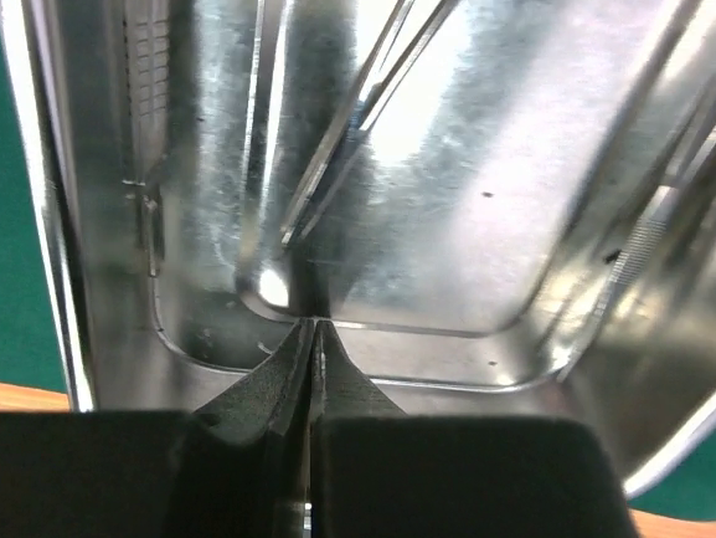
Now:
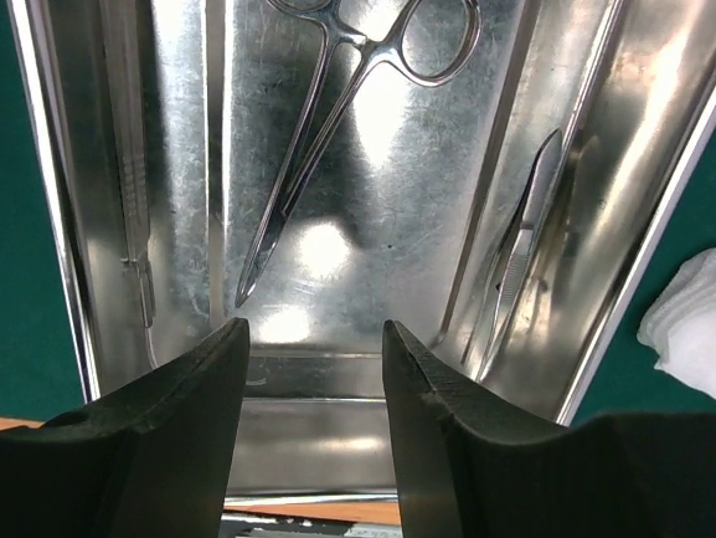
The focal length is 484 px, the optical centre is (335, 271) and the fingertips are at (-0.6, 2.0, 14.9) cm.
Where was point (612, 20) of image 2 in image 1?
out of view
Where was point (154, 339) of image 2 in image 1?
[161, 293]
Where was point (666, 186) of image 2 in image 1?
out of view
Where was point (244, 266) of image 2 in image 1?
[292, 205]
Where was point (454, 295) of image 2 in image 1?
[548, 268]
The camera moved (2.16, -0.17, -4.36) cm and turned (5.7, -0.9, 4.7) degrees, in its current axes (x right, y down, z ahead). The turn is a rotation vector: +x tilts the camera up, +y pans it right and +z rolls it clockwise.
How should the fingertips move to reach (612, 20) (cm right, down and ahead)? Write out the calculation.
Match in image 1: out of view, so can't triangulate
Depth ≈ 14.3 cm
Right of the camera = (x − centre x) × depth / focal length = (612 − 335) × 14.3 / 484 = 8.2 cm
Down from the camera = (y − centre y) × depth / focal length = (20 − 271) × 14.3 / 484 = -7.4 cm
Offset = (right, down, depth) − fingertips = (8.2, -7.4, 14.3) − (-0.6, 2.0, 14.9) = (8.8, -9.4, -0.6) cm
Between the fingers? no
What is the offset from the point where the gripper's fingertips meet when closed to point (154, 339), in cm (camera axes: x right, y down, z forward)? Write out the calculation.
Match in image 1: (161, 293)
Lens distortion: small
Corrected for the turn = (161, 293) rotated by (-5.7, 0.9, -4.7) degrees = (172, 355)
Shift in x = 172 − 154 = 18 px
Pixels from centre = 172 − 335 = -163 px
Depth = (focal length × move right − pixels from centre × move ahead) / shift = (484 × 2.16 − (-163) × (-4.36)) / 18 = (1045.44 − 710.68) / 18 = 334.76 / 18 = 18.6 cm
Right of the camera = (x − centre x) × depth / focal length = (154 − 335) × 18.6 / 484 = -7.0 cm
Down from the camera = (y − centre y) × depth / focal length = (339 − 271) × 18.6 / 484 = 2.6 cm
Offset = (right, down, depth) − fingertips = (-7.0, 2.6, 18.6) − (-0.6, 2.0, 14.9) = (-6.4, 0.6, 3.7) cm
Between the fingers? no
